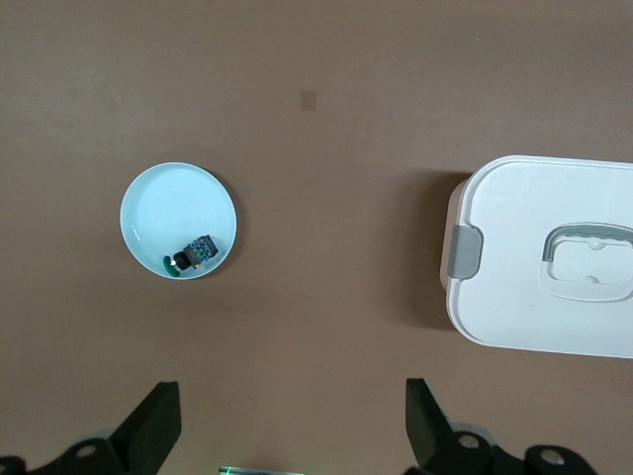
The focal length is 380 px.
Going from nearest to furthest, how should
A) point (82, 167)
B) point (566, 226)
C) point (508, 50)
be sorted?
point (566, 226) → point (508, 50) → point (82, 167)

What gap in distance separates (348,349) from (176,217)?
357 mm

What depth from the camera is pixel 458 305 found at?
1.539 ft

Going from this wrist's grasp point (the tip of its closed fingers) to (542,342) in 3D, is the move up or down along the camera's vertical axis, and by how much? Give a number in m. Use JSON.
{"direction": "down", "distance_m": 0.064}

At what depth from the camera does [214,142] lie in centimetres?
59.7

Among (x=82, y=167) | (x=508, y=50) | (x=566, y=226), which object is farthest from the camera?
(x=82, y=167)

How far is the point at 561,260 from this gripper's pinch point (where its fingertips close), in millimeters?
420

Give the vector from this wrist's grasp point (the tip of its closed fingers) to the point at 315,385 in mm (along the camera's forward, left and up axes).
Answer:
(494, -2, -185)

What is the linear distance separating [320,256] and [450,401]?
33.7 centimetres

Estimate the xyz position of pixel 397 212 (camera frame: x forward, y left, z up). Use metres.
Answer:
(0.606, -0.122, 0.046)

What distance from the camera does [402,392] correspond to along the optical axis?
656 millimetres

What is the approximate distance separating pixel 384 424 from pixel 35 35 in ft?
2.751

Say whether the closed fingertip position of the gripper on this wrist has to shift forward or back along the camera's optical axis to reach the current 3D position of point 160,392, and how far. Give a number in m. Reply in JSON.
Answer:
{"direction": "back", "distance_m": 0.026}

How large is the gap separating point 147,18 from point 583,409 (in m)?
0.947

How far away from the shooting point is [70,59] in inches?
22.92

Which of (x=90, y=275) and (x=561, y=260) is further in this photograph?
(x=90, y=275)

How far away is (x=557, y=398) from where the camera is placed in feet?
2.131

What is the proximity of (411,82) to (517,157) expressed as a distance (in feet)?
0.707

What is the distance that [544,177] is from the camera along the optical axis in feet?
1.442

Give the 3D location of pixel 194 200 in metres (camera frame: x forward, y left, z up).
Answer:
(0.608, 0.199, 0.066)

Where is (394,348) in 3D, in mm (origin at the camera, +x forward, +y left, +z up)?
(643, -125, -180)

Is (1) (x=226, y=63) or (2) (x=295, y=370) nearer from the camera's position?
(1) (x=226, y=63)

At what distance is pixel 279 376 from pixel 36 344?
42.7cm

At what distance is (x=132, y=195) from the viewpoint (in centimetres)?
60.0

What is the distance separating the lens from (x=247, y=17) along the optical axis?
1.856 ft

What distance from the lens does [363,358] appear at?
64.8cm
